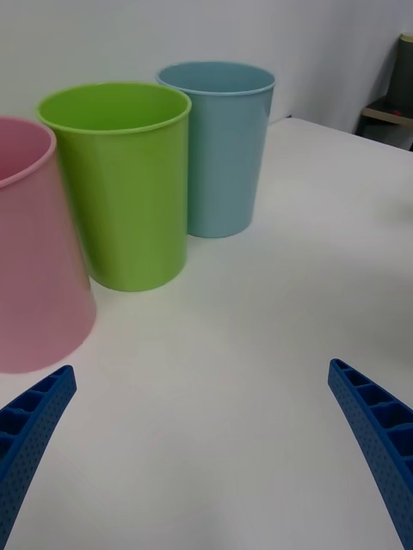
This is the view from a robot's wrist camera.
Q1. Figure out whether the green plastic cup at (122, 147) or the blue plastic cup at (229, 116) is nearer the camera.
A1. green plastic cup

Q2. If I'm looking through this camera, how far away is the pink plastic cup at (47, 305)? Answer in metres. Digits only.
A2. 0.330

